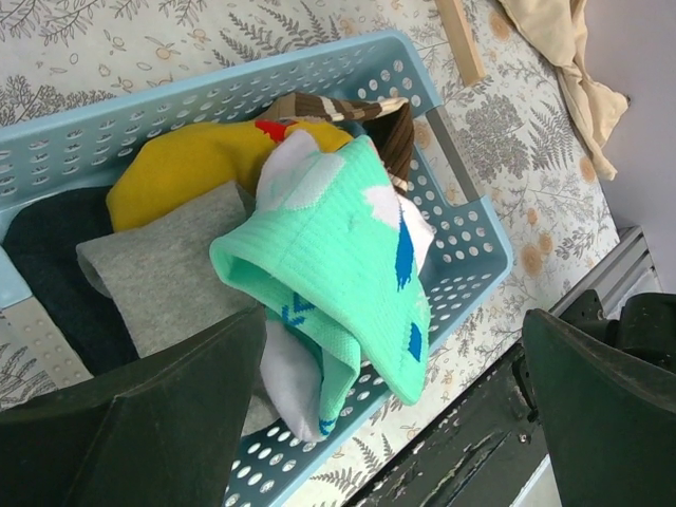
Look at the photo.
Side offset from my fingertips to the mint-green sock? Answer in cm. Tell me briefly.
Estimate: 3.7 cm left.
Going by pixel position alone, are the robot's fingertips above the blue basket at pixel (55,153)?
No.
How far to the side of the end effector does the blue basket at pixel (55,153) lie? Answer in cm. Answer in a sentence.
I'd say 16.3 cm left.
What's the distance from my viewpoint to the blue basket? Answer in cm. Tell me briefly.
21.4 cm or so.
